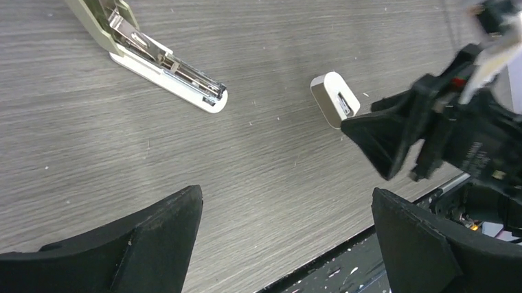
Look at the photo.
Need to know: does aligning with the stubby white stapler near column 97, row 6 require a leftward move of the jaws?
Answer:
Yes
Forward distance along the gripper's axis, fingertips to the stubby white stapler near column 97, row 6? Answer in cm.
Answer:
10.7
